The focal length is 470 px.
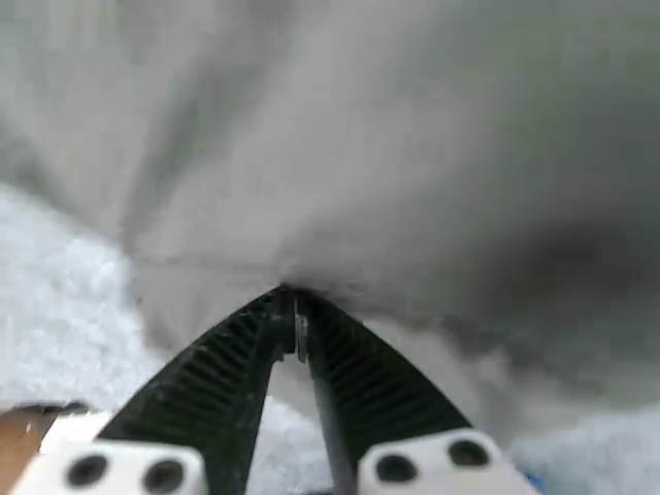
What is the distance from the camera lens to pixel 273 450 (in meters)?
0.214

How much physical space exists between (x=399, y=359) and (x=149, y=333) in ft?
0.341

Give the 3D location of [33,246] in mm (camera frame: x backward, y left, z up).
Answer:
(-150, 93, -2)

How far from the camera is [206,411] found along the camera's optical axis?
0.288 feet

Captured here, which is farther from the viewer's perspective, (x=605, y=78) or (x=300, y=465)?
(x=300, y=465)

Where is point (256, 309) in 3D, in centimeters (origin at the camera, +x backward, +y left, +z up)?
(-12.3, 1.8, -1.8)

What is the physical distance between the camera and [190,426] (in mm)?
84

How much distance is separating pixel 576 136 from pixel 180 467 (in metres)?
0.088

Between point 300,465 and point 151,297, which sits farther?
point 300,465

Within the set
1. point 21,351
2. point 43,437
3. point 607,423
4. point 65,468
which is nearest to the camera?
point 65,468

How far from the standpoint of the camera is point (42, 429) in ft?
0.856

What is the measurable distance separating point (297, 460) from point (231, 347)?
0.435ft

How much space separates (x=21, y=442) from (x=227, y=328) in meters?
0.238

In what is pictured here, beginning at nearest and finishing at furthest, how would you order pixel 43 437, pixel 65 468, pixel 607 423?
pixel 65 468 → pixel 607 423 → pixel 43 437

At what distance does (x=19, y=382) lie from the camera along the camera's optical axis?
23.1cm

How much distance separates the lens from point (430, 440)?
0.261ft

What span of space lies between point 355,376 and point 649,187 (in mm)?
66

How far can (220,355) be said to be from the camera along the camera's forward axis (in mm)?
103

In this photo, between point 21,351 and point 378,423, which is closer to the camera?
point 378,423

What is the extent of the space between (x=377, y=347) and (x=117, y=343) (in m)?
0.119

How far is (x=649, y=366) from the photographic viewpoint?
0.385 feet

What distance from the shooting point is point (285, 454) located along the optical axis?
0.702 feet

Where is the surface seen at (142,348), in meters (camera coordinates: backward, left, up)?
(-0.178, 0.069, -0.040)
